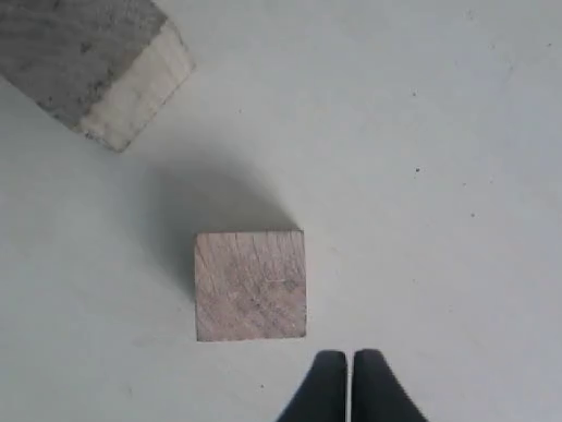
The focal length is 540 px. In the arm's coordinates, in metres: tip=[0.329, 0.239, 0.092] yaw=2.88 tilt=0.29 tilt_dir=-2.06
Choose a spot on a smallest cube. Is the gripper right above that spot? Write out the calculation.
Smallest cube: at (252, 284)
Going straight down, the gripper lands at: (323, 294)
Error right in the image ≈ -0.026 m
Error up in the image ≈ 0.012 m
Image right, in the arm's axes = (cos(yaw), sin(yaw)) = (cos(2.88), sin(2.88)) = (-0.966, 0.259)
Image up, in the arm's axes = (-sin(yaw), cos(yaw)) = (-0.259, -0.966)
Move = error right * image right + error up * image up = -0.026 * (-0.966, 0.259) + 0.012 * (-0.259, -0.966) = (0.022, -0.018) m
Target = tip + move = (0.329, 0.239) + (0.022, -0.018) = (0.351, 0.221) m
Distance to move = sqrt(0.022^2 + (-0.018)^2) = 0.028 m
Lined up (within 0.02 m)? 0.028 >= 0.02, so no
